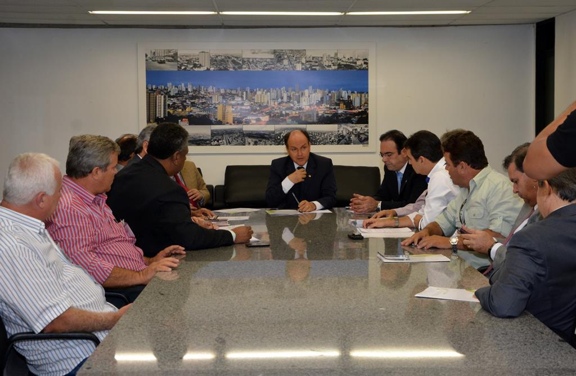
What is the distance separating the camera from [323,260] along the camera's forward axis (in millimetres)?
2820

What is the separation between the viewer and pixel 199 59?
7.64 meters

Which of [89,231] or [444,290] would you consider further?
[89,231]

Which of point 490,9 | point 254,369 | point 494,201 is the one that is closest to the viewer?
point 254,369

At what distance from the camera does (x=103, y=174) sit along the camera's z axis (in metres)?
2.96

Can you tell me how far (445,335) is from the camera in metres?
1.75

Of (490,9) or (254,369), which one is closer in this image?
(254,369)

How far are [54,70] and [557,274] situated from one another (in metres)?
6.98

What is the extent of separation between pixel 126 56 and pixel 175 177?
3.31 metres

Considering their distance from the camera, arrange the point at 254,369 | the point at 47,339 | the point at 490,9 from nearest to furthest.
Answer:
the point at 254,369, the point at 47,339, the point at 490,9

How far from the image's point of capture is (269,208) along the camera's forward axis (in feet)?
17.7

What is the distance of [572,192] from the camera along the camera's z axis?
211 cm

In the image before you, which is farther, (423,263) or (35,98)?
(35,98)

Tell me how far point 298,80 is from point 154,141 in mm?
4573

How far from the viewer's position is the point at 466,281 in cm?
238

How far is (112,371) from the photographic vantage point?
1515 mm

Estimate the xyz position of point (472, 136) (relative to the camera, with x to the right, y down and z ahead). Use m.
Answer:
(1.08, -0.30, 3.58)

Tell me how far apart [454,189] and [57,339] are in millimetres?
2727

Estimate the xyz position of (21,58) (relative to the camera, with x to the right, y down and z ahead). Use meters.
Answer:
(-3.29, -1.60, 7.56)

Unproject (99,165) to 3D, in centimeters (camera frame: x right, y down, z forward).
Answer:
(-91, -11, 293)

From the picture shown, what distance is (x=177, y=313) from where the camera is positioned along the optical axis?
6.56ft

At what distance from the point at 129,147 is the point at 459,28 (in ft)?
15.4

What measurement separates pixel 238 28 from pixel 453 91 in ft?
9.38
